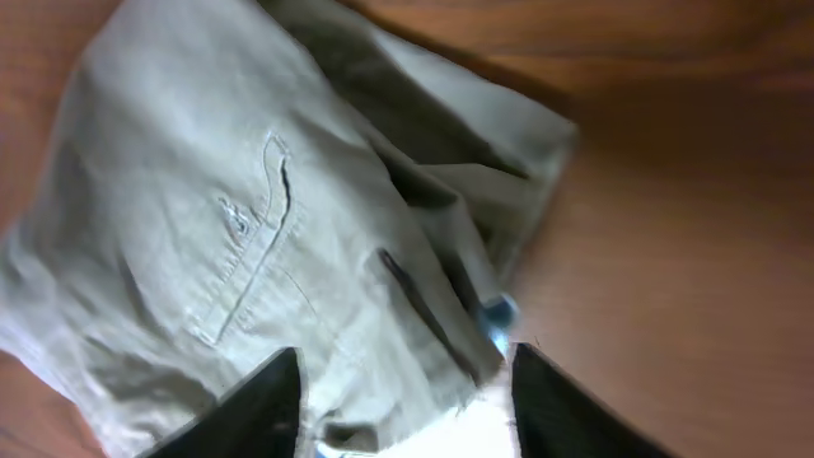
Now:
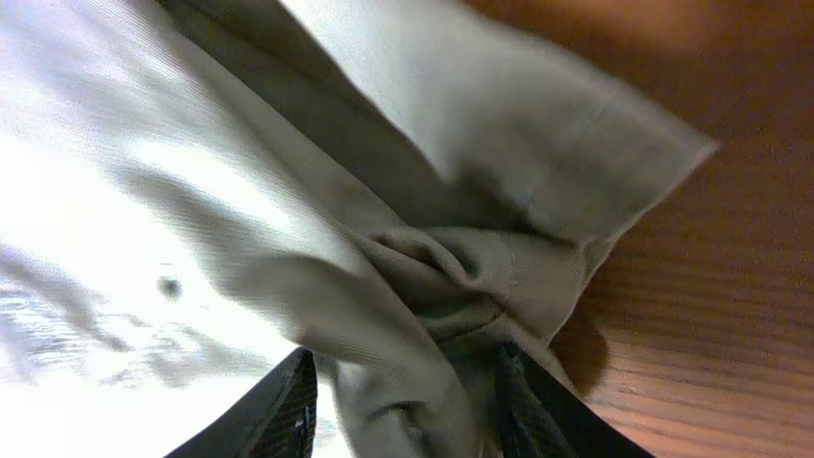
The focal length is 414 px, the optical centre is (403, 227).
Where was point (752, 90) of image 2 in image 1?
[614, 102]
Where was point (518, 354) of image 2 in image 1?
on the gripper
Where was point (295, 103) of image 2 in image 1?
[383, 117]
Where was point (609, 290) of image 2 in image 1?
[556, 210]
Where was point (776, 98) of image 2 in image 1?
[626, 106]
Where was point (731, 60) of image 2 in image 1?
[603, 88]
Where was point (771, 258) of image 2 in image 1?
[635, 185]
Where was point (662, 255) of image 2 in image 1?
[581, 188]
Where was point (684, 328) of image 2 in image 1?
[598, 228]
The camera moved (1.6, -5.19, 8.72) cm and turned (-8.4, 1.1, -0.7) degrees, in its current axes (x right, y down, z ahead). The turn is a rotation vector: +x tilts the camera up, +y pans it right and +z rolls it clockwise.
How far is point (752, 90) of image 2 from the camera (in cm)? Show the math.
Same point in image 1: (614, 102)
Lens distortion: small
Corrected for the turn = (614, 102) rotated by (8.4, -1.1, 0.7) degrees = (618, 37)
Parallax in x = 618 - 752 = -134 px
Pixels from centre = 618 - 403 = 215 px
Depth = (focal length × move right - pixels from centre × move ahead) / parallax = (414 × 1.6 - 215 × 8.72) / (-134) = (662.4 - 1874.8) / (-134) = -1212.4 / (-134) = 9.0 cm
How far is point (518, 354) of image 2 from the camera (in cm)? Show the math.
Same point in image 1: it moves with the camera, so can't triangulate
Depth by eye ≈ 8.6 cm
